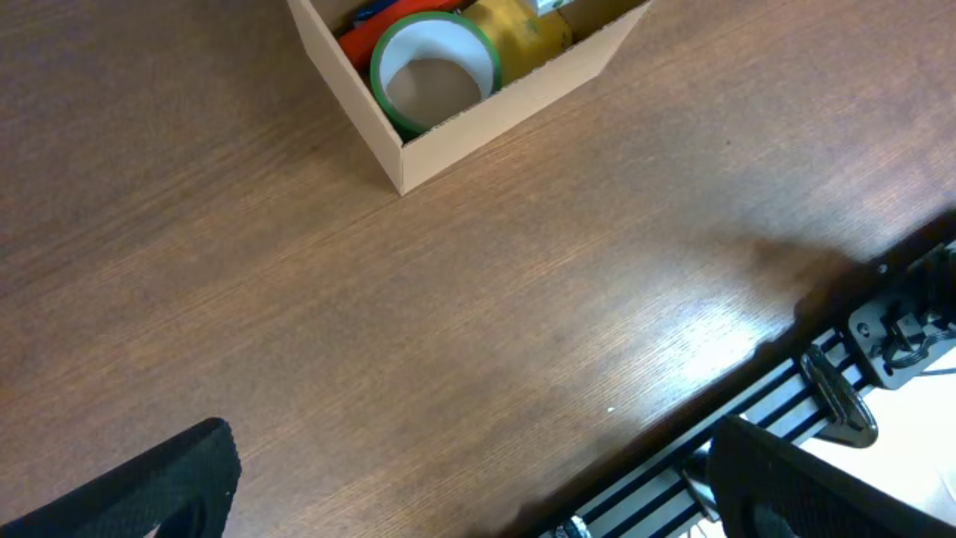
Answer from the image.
which closer to hand, the black slotted rail at 808,396 or the container at 493,103: The container
